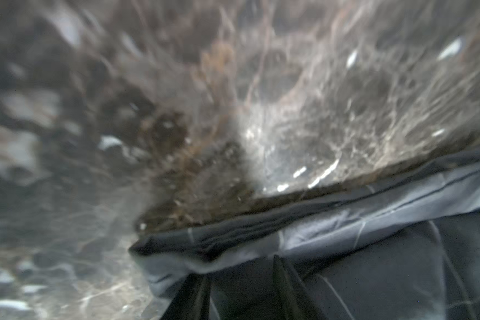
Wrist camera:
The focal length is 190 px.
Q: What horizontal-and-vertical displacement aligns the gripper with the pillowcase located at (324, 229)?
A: right 1.7 in / up 0.6 in
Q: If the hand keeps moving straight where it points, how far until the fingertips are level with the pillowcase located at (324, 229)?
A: ~0.3 in
